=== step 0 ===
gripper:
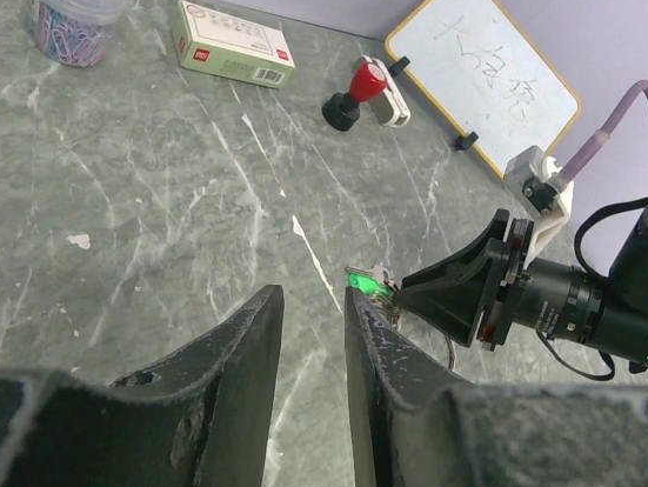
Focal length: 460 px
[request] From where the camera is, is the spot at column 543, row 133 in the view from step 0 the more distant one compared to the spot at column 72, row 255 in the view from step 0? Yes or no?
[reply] Yes.
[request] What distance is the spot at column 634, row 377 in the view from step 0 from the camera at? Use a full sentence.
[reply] Along the camera's viewing axis, the spot at column 634, row 377 in the view from step 0 is 66.0 cm out.
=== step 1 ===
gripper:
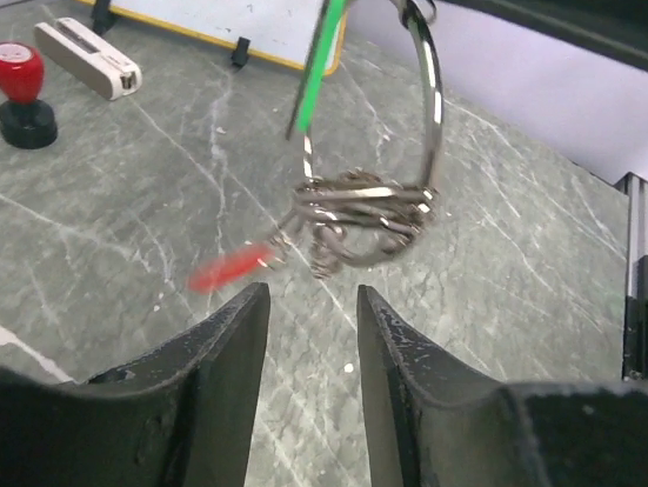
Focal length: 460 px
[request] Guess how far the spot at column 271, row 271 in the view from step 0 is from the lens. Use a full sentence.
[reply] The spot at column 271, row 271 in the view from step 0 is at a depth of 37.1 cm.
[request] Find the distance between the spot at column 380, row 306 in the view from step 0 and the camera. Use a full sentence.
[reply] The spot at column 380, row 306 in the view from step 0 lies at roughly 41.7 cm from the camera.
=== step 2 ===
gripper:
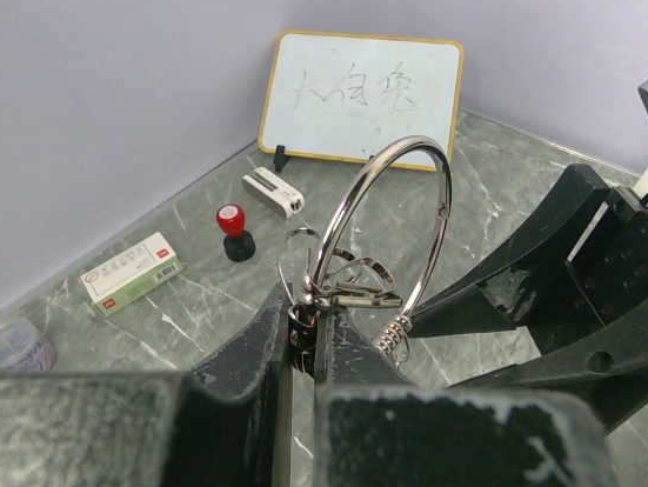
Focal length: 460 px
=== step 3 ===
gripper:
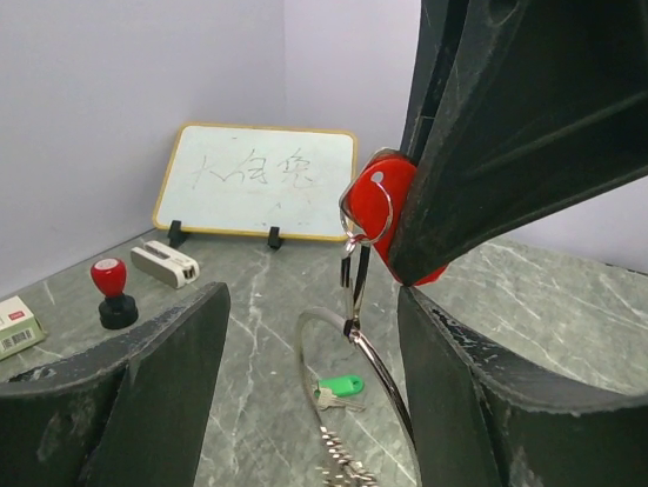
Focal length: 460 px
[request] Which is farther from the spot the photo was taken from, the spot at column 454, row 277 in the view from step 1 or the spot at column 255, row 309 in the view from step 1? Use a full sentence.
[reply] Out of the spot at column 454, row 277 in the view from step 1 and the spot at column 255, row 309 in the view from step 1, the one further from the camera is the spot at column 454, row 277 in the view from step 1.
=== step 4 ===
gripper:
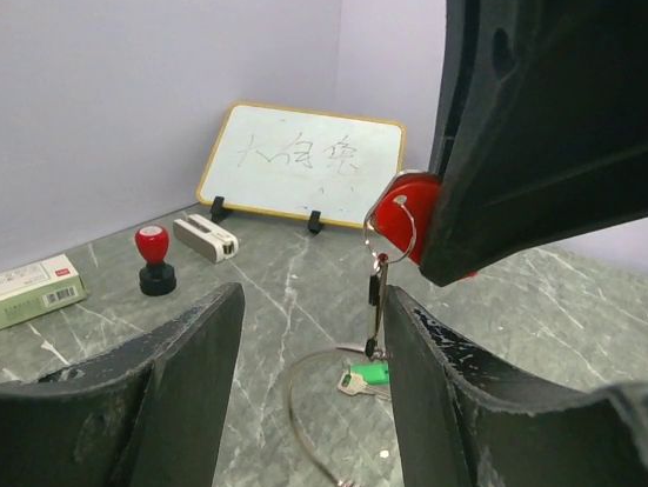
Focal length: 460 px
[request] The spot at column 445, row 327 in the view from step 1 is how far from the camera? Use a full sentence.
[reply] Along the camera's viewing axis, the spot at column 445, row 327 in the view from step 1 is 39.3 cm out.
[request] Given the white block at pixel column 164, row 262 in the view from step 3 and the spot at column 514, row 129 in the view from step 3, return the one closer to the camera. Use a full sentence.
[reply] The white block at pixel column 164, row 262 in the view from step 3 and the spot at column 514, row 129 in the view from step 3 differ in depth, and the closer of them is the spot at column 514, row 129 in the view from step 3.
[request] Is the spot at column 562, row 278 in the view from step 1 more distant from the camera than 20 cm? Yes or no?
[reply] Yes.
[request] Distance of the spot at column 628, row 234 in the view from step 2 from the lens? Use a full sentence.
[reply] The spot at column 628, row 234 in the view from step 2 is at a depth of 19.3 cm.
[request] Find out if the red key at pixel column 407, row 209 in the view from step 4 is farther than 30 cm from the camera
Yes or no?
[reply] No.
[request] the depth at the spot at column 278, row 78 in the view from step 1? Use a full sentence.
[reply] The distance between the lens and the spot at column 278, row 78 in the view from step 1 is 54.8 cm.
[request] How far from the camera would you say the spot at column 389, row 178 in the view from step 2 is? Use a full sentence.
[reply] The spot at column 389, row 178 in the view from step 2 sits 70.7 cm from the camera.
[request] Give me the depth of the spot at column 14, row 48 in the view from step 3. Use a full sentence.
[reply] The picture puts the spot at column 14, row 48 in the view from step 3 at a depth of 53.6 cm.
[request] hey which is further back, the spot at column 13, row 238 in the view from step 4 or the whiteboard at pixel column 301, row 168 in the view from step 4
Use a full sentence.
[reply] Of the spot at column 13, row 238 in the view from step 4 and the whiteboard at pixel column 301, row 168 in the view from step 4, the camera is farther from the whiteboard at pixel column 301, row 168 in the view from step 4.
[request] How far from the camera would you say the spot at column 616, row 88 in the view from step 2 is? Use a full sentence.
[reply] The spot at column 616, row 88 in the view from step 2 sits 67.4 cm from the camera.
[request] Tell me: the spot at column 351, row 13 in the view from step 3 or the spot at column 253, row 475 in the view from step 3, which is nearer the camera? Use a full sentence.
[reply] Between the spot at column 351, row 13 in the view from step 3 and the spot at column 253, row 475 in the view from step 3, the lens is nearest to the spot at column 253, row 475 in the view from step 3.
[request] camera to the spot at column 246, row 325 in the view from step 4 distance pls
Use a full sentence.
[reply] Along the camera's viewing axis, the spot at column 246, row 325 in the view from step 4 is 49.5 cm out.
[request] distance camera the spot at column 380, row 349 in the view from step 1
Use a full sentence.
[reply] The estimated depth of the spot at column 380, row 349 in the view from step 1 from the camera is 9.3 cm.
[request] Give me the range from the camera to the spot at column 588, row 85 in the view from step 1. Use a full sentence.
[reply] The camera sees the spot at column 588, row 85 in the view from step 1 at a depth of 63.5 cm.
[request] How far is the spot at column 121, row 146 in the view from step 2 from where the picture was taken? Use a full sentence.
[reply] The spot at column 121, row 146 in the view from step 2 appears at a camera distance of 63.6 cm.
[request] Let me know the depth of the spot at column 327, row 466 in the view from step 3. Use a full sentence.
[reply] Along the camera's viewing axis, the spot at column 327, row 466 in the view from step 3 is 36.9 cm out.
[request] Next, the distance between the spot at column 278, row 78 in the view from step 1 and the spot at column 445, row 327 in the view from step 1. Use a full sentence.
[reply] Measured point to point, the spot at column 278, row 78 in the view from step 1 and the spot at column 445, row 327 in the view from step 1 are 34.9 cm apart.
